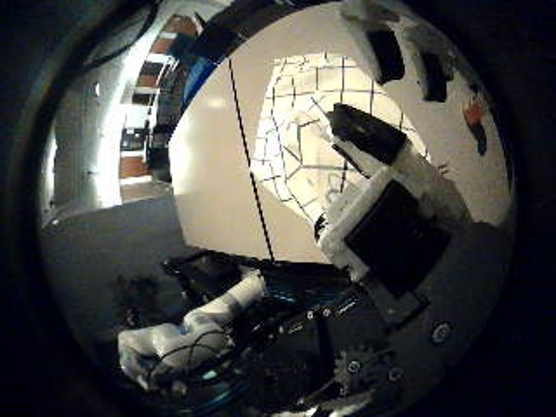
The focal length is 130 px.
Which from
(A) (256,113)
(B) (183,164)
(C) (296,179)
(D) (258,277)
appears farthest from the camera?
(B) (183,164)

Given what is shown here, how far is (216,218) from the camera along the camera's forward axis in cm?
50.0

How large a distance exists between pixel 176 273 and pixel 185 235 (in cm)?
29.6

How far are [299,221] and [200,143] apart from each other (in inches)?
21.62

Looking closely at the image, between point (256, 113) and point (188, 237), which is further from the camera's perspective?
point (188, 237)

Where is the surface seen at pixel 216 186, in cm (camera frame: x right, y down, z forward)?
(-22.2, -7.0, 46.5)

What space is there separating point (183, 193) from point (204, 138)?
1.341 feet

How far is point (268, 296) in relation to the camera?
1.514ft

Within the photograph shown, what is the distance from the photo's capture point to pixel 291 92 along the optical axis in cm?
24.7

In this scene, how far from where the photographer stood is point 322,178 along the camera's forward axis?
150 millimetres

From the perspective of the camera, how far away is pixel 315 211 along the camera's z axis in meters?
0.217

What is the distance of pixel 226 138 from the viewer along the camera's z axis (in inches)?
15.54

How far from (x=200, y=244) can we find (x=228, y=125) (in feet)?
2.024

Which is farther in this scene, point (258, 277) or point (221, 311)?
point (258, 277)

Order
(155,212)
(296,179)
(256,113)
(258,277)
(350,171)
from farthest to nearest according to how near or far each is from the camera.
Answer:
(155,212) → (258,277) → (256,113) → (296,179) → (350,171)

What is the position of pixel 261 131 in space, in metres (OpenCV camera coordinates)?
(-0.036, -0.190, 0.308)

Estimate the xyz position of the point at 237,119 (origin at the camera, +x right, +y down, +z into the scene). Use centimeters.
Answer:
(-12.0, -27.1, 35.6)

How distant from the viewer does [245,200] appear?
37.8 cm

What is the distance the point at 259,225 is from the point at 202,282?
0.552 m

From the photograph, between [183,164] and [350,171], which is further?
[183,164]

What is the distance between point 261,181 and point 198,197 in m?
0.423

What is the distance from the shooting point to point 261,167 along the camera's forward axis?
1.007ft

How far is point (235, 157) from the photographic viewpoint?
38.0 centimetres
